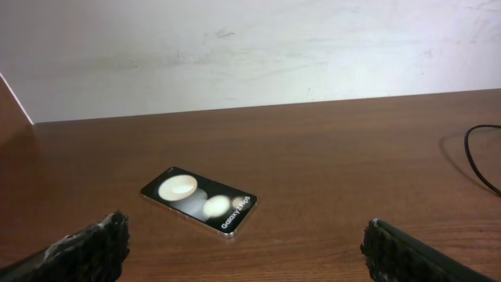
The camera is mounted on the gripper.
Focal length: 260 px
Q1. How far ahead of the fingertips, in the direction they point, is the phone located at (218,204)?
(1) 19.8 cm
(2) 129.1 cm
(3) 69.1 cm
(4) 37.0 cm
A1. (1)

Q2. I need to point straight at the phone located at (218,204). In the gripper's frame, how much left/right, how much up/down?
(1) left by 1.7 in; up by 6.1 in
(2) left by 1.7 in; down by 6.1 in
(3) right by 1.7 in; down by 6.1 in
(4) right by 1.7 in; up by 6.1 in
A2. (2)

